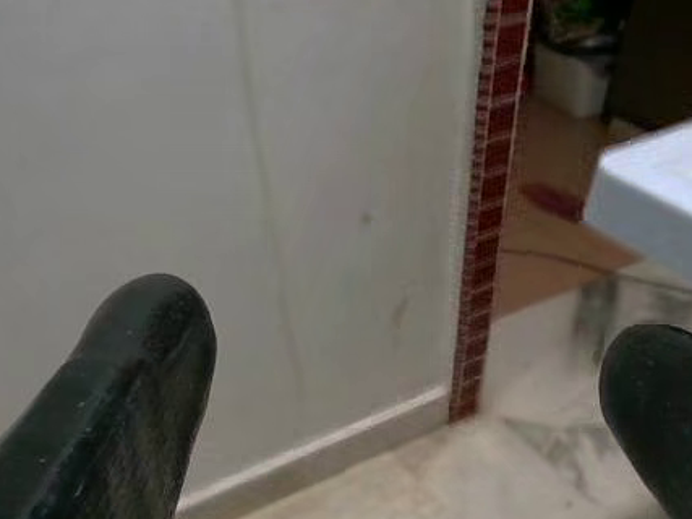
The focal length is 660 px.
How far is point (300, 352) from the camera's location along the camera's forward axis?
90.6 cm

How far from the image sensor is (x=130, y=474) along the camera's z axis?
0.225 feet

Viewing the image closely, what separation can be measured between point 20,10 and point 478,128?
52.7 cm

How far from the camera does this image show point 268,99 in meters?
0.731

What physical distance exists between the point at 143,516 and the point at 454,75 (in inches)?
31.87

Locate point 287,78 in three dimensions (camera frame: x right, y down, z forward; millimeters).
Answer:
(-64, -197, 732)

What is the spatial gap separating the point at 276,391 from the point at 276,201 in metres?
0.284

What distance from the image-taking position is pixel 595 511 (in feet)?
3.201

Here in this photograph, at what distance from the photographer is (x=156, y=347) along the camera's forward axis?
3.14 inches

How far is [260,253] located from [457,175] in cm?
28.9

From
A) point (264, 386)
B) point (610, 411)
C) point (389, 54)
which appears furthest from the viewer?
point (264, 386)

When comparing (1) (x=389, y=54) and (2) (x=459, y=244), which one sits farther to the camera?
(2) (x=459, y=244)

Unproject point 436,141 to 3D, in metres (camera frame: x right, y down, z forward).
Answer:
(0.117, -0.152, 0.856)

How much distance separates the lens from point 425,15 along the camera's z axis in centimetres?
77.1

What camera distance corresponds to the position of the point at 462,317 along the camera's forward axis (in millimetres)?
1011

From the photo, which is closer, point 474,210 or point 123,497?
point 123,497

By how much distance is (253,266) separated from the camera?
0.814 meters

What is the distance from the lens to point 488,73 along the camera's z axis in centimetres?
81.8

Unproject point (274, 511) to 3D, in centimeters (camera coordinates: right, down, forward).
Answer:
(-11.2, 39.4, 101.2)

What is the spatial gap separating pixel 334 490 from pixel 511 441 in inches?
12.32

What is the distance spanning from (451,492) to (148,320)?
1.025 metres

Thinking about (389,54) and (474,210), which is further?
(474,210)

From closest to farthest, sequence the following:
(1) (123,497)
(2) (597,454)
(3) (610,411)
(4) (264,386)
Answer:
(1) (123,497)
(3) (610,411)
(4) (264,386)
(2) (597,454)
